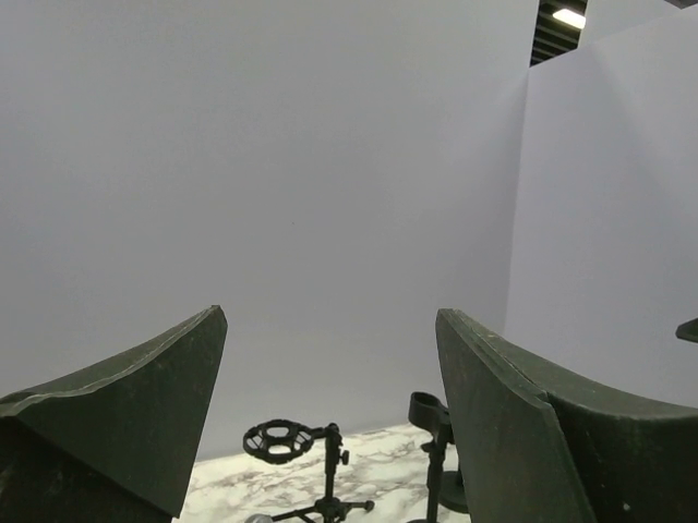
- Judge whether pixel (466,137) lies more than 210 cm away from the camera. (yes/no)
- No.
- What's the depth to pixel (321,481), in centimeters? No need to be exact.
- Roughly 83 cm.
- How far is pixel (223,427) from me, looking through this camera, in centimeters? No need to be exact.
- Approximately 88 cm.
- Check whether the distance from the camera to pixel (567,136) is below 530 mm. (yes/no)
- No.
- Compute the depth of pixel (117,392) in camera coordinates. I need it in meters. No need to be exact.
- The camera is 0.08 m from pixel (117,392).
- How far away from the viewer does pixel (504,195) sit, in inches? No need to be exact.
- Maybe 45 in.
